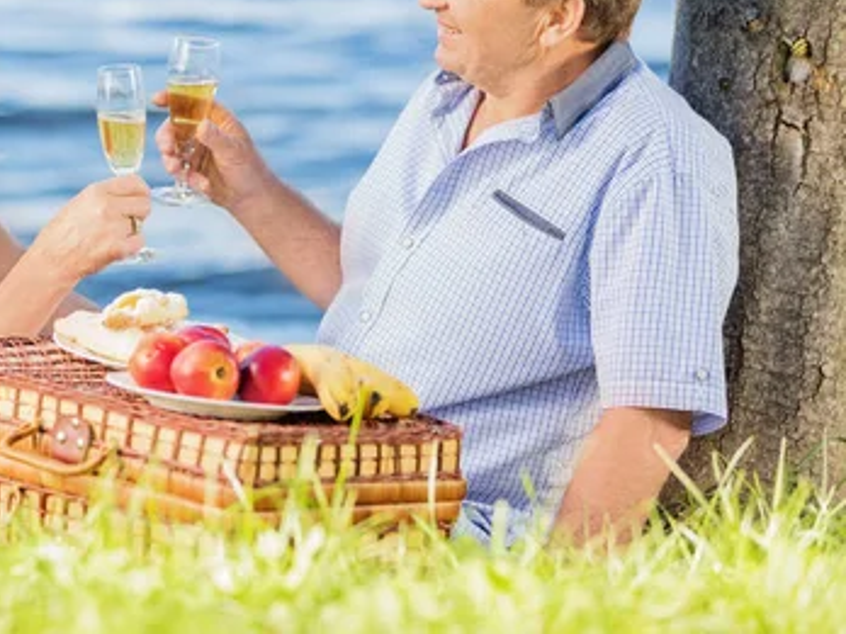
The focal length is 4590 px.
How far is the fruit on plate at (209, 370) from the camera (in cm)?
734.8
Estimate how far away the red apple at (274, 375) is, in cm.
741.2
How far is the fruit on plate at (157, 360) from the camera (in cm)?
756.6
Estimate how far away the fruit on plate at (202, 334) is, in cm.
771.3
